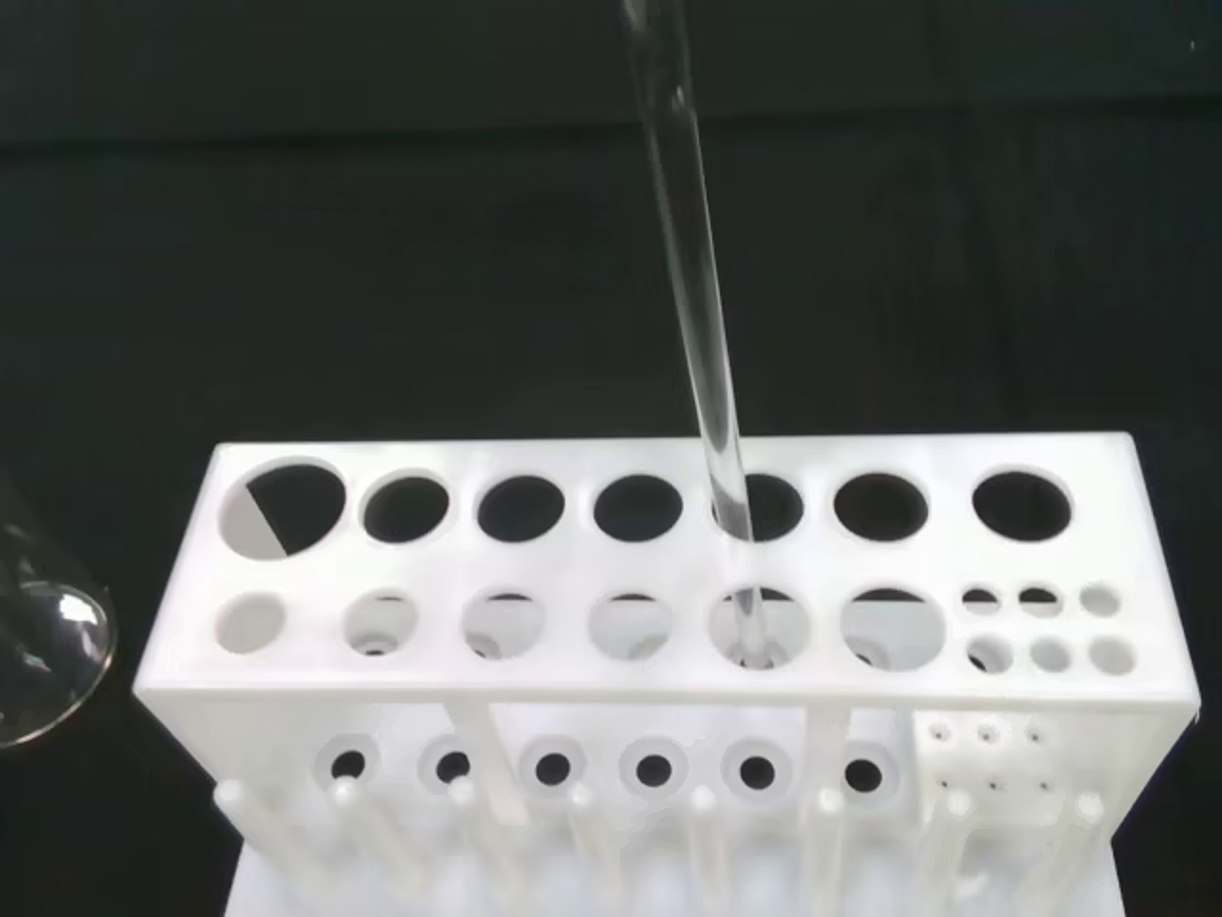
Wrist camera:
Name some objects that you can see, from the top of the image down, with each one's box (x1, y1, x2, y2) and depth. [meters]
white test tube rack: [136, 434, 1199, 917], 0.253 m
clear glass flask: [0, 470, 116, 749], 0.343 m

